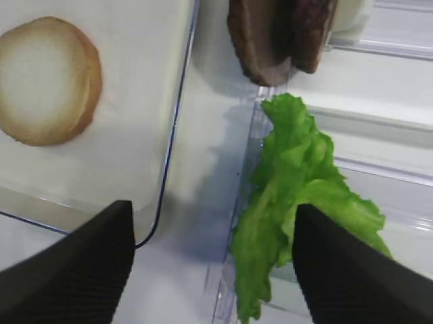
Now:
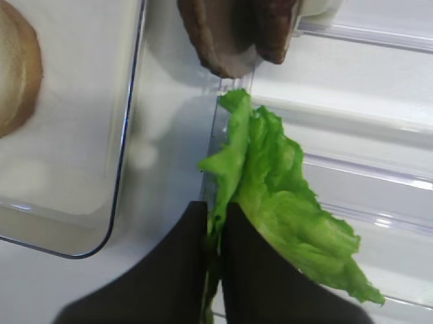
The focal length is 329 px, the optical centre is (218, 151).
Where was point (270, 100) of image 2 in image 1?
hidden
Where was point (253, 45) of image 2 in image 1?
[289, 57]
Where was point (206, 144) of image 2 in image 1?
[243, 149]
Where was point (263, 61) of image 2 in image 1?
[297, 71]
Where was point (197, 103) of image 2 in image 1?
[235, 112]
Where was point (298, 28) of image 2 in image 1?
[328, 42]
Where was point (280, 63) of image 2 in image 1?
[312, 72]
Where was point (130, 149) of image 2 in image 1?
[174, 153]
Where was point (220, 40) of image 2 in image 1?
[261, 52]
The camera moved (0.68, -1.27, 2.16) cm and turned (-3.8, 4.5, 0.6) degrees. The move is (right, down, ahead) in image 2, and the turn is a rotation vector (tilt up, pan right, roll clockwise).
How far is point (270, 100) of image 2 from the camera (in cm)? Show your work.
Same point in image 1: hidden, so can't triangulate
Depth ~ 20.0 cm
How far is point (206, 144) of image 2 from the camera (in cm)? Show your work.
Same point in image 1: (243, 149)
Lens distortion: small
With the camera's turn undone = (243, 149) rotated by (3.8, -4.5, -0.6) degrees = (217, 127)
Disparity in y = 127 - 144 = -17 px
Pixels from centre = 127 - 151 = -24 px
Depth = (focal length * move down - pixels from centre * move ahead) / disparity = (329 * (-1.27) - (-24) * 2.16) / (-17) = (-417.83 - (-51.84)) / (-17) = -365.99 / (-17) = 21.5 cm
